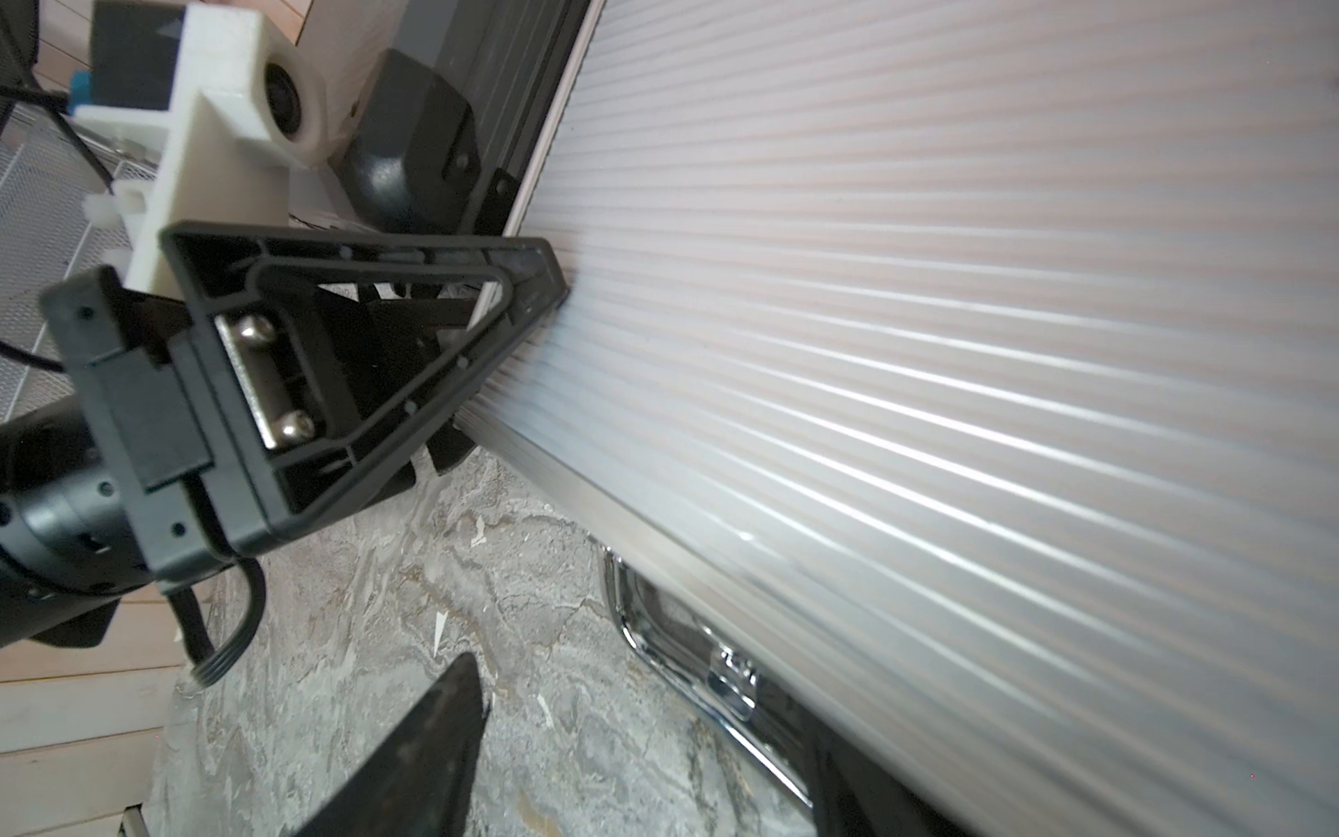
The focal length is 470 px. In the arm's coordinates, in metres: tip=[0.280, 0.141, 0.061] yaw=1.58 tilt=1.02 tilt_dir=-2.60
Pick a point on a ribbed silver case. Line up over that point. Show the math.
Ribbed silver case: pixel (943, 291)
Spot straight below the gripper: (647, 681)
Gap right in the image ≈ 0.065 m
Gap up in the image ≈ 0.055 m
Image right, in the arm's axes = (cos(yaw), sin(yaw)) = (cos(1.58), sin(1.58)) = (-0.009, 1.000)
Image up, in the arm's axes = (-sin(yaw), cos(yaw)) = (-1.000, -0.009)
Move = gap right * image right + gap up * image up = 0.065 * (-0.009, 1.000) + 0.055 * (-1.000, -0.009) = (-0.056, 0.065) m
Target = tip + move = (0.280, 0.141) + (-0.056, 0.065) = (0.224, 0.206) m
Length of the move = sqrt((-0.056)^2 + 0.065^2) = 0.086 m
Lined up before the move (within 0.02 m)? 0.086 >= 0.02, so no
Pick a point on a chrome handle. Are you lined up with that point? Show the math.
Chrome handle: pixel (674, 656)
Spot straight below the gripper: (647, 681)
Gap right in the image ≈ -0.029 m (measured parallel to the ground, though from here the point appears right of the landing spot)
Gap up in the image ≈ -0.001 m
Image right, in the arm's axes = (cos(yaw), sin(yaw)) = (cos(1.58), sin(1.58)) = (-0.009, 1.000)
Image up, in the arm's axes = (-sin(yaw), cos(yaw)) = (-1.000, -0.009)
Move = gap right * image right + gap up * image up = -0.029 * (-0.009, 1.000) + (-0.001) * (-1.000, -0.009) = (0.001, -0.029) m
Target = tip + move = (0.280, 0.141) + (0.001, -0.029) = (0.281, 0.112) m
Length of the move = sqrt(0.001^2 + (-0.029)^2) = 0.029 m
Lined up (within 0.02 m)? 0.029 >= 0.02, so no
